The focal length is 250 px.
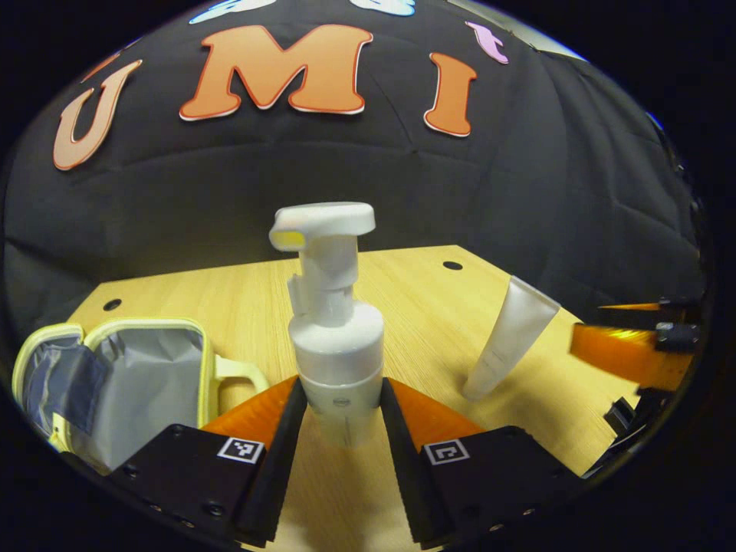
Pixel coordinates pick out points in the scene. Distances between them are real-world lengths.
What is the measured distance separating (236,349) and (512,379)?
1.357ft

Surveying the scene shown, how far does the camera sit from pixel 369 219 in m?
0.089

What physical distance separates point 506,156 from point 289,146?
0.681m

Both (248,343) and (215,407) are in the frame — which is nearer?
(215,407)

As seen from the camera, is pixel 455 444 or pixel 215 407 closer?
pixel 455 444

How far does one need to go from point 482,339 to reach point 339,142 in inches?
20.50

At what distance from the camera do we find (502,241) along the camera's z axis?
34.00 inches

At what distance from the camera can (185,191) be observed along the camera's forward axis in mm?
396

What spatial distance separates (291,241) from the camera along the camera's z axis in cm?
8.5

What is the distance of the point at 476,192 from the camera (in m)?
0.698

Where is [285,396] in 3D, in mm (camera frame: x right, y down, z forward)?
(-43, 74, 111)

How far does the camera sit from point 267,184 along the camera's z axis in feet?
1.529

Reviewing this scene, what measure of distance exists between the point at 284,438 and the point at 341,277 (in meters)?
0.080

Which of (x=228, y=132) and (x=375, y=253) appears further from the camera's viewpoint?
(x=375, y=253)

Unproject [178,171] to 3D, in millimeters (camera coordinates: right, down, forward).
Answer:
(-394, -260, 359)

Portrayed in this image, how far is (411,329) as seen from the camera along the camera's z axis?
0.387 meters

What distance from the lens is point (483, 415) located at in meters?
0.231
